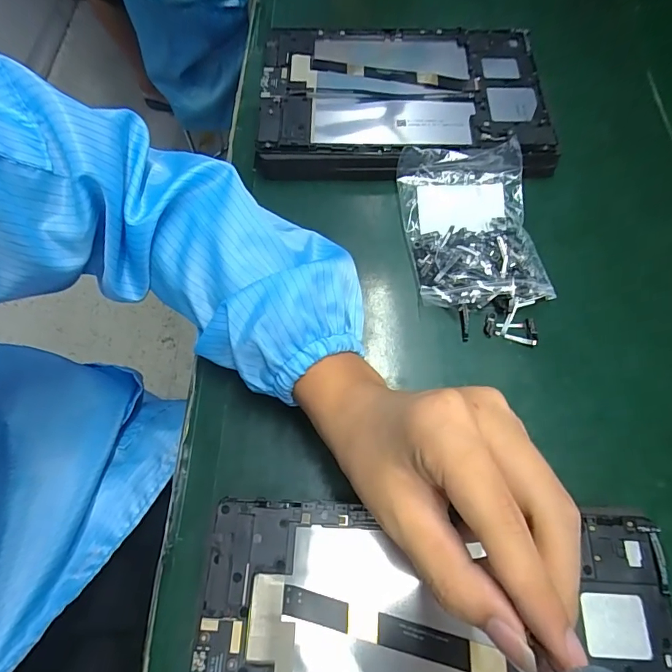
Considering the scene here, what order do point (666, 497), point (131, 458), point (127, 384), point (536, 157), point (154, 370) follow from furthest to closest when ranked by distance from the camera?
point (154, 370)
point (127, 384)
point (131, 458)
point (536, 157)
point (666, 497)

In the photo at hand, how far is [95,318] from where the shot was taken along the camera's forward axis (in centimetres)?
110.5

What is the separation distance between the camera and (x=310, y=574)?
50.4cm

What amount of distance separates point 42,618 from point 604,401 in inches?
15.74

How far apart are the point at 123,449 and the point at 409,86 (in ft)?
1.373

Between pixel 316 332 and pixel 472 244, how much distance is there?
0.159 metres

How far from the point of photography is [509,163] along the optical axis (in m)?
0.344

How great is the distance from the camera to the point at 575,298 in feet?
1.052

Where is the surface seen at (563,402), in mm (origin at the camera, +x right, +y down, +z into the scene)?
(155, 45, 300)

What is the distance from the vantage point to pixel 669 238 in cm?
35.9

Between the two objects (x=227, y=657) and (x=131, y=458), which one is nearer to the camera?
(x=227, y=657)

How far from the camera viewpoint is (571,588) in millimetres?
146

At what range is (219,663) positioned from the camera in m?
0.214

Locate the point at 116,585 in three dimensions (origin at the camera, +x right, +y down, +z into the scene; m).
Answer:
(-0.170, 0.193, 0.340)

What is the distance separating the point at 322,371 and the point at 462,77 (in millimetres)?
316

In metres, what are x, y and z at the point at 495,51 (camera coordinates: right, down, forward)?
(0.146, -0.261, 0.403)

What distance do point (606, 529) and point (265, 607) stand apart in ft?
0.617

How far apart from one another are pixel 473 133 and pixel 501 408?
273mm

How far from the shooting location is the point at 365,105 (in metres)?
0.381

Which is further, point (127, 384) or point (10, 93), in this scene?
point (127, 384)

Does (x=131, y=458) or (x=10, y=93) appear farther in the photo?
(x=131, y=458)

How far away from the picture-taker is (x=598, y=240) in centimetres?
35.5

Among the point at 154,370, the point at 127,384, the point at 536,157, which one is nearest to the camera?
the point at 536,157
